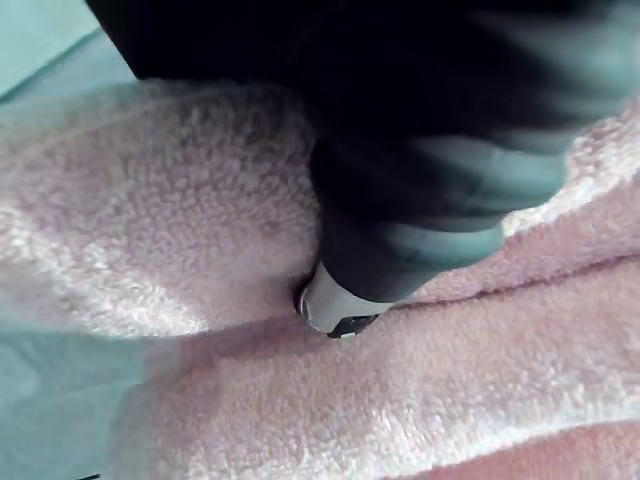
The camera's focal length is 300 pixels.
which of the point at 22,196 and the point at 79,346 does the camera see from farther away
the point at 79,346
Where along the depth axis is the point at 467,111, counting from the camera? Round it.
0.05 m
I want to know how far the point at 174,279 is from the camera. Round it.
0.10 m
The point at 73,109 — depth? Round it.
0.07 m
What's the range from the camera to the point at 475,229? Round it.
0.07 m
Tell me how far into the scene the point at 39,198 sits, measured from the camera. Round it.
0.08 m
